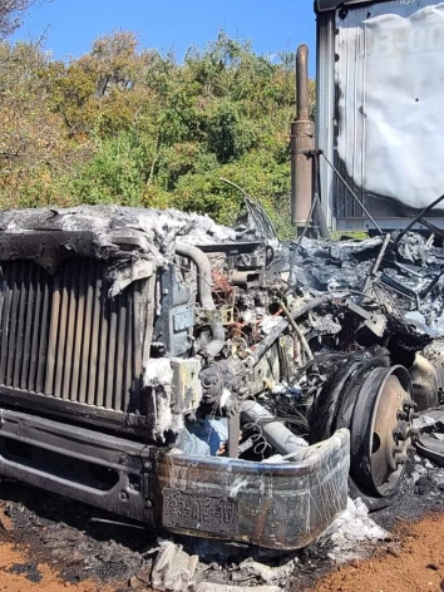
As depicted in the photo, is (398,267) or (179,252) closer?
(179,252)

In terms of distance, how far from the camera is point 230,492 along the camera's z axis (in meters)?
2.51

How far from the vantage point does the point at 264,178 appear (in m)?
13.4

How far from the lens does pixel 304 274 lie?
4.43 metres

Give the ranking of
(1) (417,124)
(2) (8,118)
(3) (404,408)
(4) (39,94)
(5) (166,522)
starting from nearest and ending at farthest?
(5) (166,522) < (3) (404,408) < (1) (417,124) < (2) (8,118) < (4) (39,94)

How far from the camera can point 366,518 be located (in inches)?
127

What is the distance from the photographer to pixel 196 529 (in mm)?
2581

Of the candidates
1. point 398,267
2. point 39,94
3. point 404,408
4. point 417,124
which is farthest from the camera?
point 39,94

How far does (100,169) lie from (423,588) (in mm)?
9979

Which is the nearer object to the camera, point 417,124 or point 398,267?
point 398,267

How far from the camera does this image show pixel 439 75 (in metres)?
5.85

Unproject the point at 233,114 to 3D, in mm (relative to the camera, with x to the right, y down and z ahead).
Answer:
(297, -4341, 14974)

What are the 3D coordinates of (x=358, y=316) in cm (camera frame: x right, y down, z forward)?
(85, 13, 390)

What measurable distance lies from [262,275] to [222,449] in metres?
1.09

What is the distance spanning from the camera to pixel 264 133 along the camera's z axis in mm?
15549

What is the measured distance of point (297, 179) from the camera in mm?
6737

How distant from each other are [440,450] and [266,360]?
134 cm

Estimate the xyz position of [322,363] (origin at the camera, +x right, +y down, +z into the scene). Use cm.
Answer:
(59, 39, 368)

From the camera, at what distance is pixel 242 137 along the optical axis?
15.0m

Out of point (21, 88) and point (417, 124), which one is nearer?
point (417, 124)

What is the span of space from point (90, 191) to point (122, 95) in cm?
1231

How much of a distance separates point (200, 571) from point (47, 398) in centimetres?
104

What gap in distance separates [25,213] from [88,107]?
19181 mm
